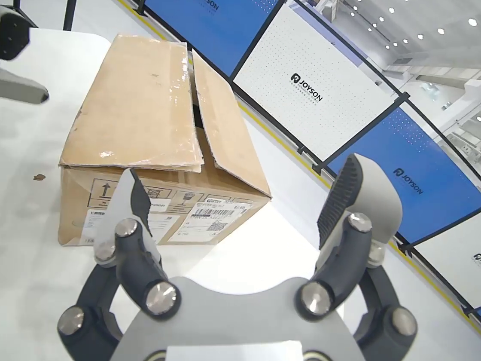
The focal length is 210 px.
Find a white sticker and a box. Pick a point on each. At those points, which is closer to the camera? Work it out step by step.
White sticker: at (281, 358), depth ≈ 4.7 cm
Box: at (153, 118), depth ≈ 22.5 cm
Compare the depths: 4.7 < 22.5
Closer: white sticker
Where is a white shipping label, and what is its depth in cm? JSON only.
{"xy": [207, 221], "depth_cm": 28.9}
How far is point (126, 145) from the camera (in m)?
0.190
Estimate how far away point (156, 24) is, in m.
2.362
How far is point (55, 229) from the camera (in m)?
0.258
